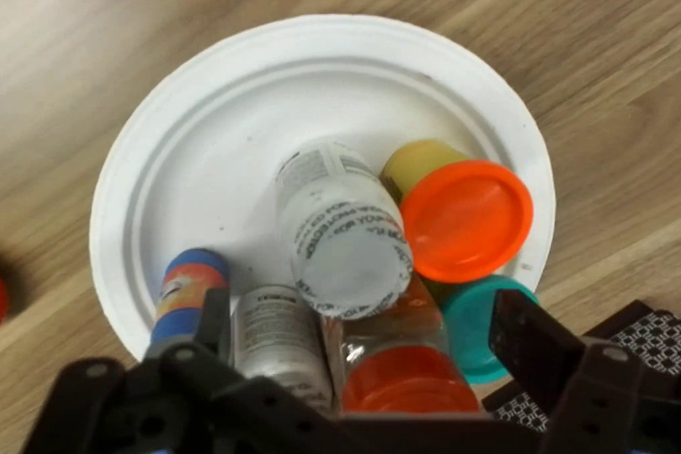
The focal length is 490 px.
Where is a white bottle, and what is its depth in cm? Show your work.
Pixel: (337, 210)
Edge pixels: (286, 244), (399, 213)
Size in pixels = sqrt((399 - 286)**2 + (244 - 213)**2) = 117 px
Actual size ~ 4.1 cm
Distance from the camera = focal length * actual size / size in pixels = 490 * 4.1 / 117 = 17.2 cm
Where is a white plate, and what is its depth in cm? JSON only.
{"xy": [355, 79], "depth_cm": 20.4}
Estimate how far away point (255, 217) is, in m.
0.24
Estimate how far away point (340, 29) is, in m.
0.19
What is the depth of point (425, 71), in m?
0.20
